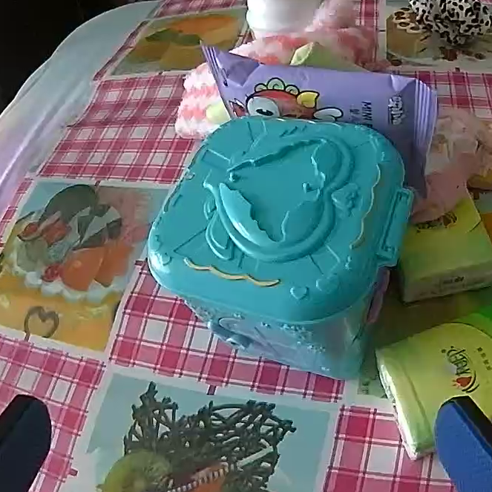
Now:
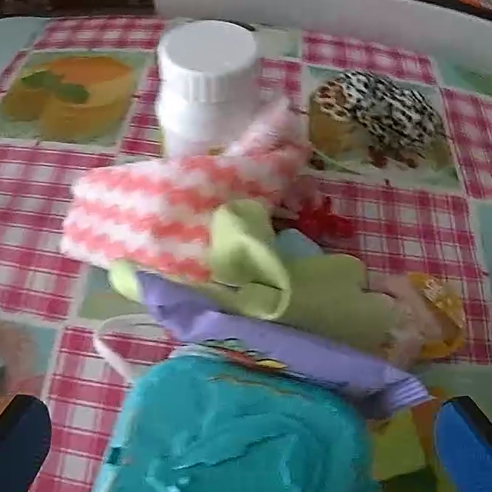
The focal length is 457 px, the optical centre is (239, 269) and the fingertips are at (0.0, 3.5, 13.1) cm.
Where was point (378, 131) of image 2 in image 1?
[442, 29]
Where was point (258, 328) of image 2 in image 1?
[294, 70]
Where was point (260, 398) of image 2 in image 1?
[300, 126]
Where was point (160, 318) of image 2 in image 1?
[224, 80]
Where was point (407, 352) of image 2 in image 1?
[464, 162]
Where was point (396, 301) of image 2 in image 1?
[452, 120]
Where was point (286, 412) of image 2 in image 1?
[321, 131]
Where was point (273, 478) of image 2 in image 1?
[304, 169]
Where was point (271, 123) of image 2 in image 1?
[332, 7]
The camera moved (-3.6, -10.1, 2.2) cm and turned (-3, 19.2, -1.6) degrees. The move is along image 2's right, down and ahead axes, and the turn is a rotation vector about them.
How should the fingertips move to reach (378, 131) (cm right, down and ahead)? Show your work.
Same point in image 1: (442, 29)
Lens distortion: too large to triangulate
Depth: about 28.8 cm
Right of the camera: about 9.3 cm
Down from the camera: about -9.3 cm
Offset = (right, down, depth) - fingertips = (9.3, -9.3, 28.8) - (0.0, 3.5, 13.1) = (9.3, -12.8, 15.7) cm
Would the fingertips close on that exact spot? no
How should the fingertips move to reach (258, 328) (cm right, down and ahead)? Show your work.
Same point in image 1: (294, 70)
Lens distortion: large, but it has little effect on this depth
Without the rotation = (294, 70) rotated by (3, -19.2, 1.6) degrees = (145, 37)
Shift in y = 37 - 328 = -291 px
Pixels from centre = 37 - 269 = -232 px
Depth = (focal length * move down - pixels from centre * move ahead) / shift = (457 * (-10.1) - (-232) * 2.2) / (-291) = (-4615.7 - (-510.4)) / (-291) = -4105.3 / (-291) = 14.1 cm
Right of the camera = (x - centre x) * depth / focal length = (258 - 239) * 14.1 / 457 = 0.6 cm
Down from the camera = (y - centre y) * depth / focal length = (328 - 269) * 14.1 / 457 = 1.8 cm
Offset = (right, down, depth) - fingertips = (0.6, 1.8, 14.1) - (0.0, 3.5, 13.1) = (0.6, -1.7, 1.0) cm
Would the fingertips close on that exact spot? maybe
